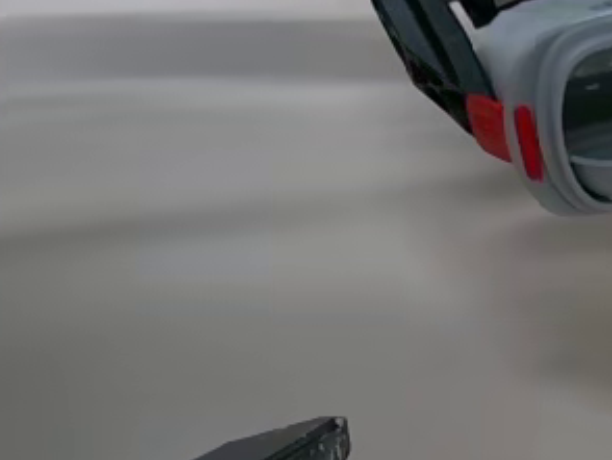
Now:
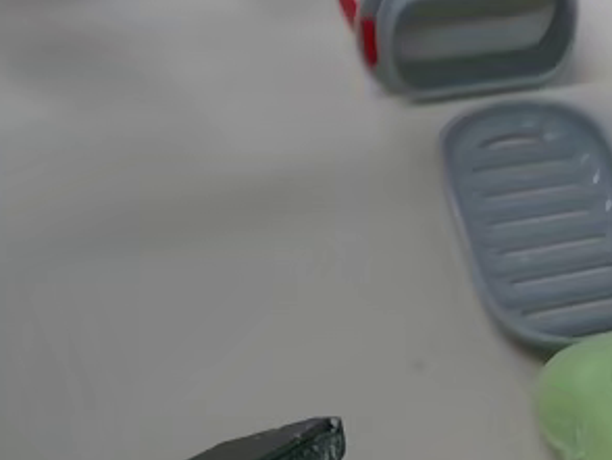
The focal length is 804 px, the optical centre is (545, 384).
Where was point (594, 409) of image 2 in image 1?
out of view
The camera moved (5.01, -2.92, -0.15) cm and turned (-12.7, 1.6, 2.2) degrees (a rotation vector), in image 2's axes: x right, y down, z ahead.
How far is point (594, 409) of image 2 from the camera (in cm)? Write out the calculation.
In image 1: out of view, so can't triangulate
Estimated depth ≈ 18.1 cm
